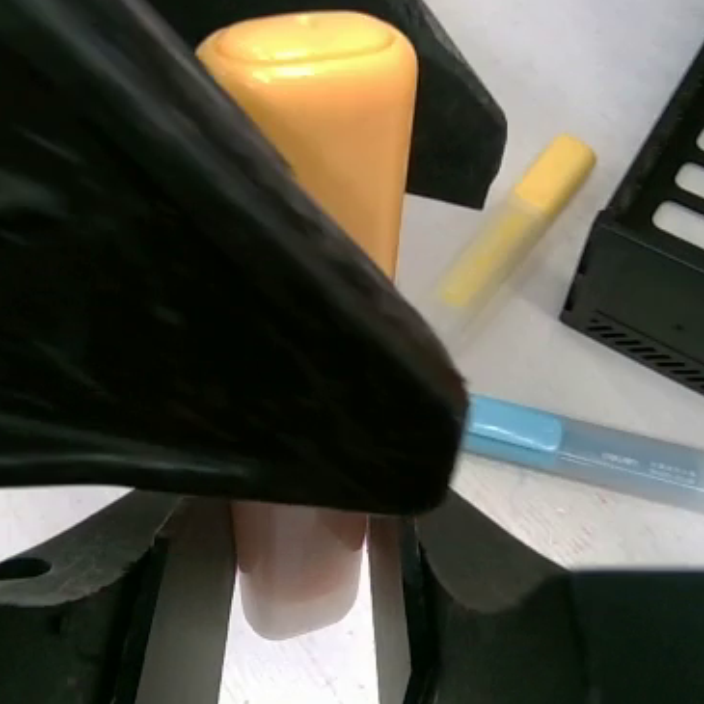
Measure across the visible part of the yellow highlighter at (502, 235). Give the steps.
Real size ≈ 2.6 cm
Edges: (483, 221), (530, 256)
Apparent size = √((530 − 483)² + (256 − 221)²) = 59 px
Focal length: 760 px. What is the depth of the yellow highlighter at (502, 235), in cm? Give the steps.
Distance = focal length × real size / apparent size = 760 × 2.6 / 59 = 33.5 cm
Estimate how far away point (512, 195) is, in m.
0.346
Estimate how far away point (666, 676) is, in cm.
3.1
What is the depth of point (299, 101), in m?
0.070
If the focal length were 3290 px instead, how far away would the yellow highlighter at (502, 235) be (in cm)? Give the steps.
Distance = focal length × real size / apparent size = 3290 × 2.6 / 59 = 145.0 cm
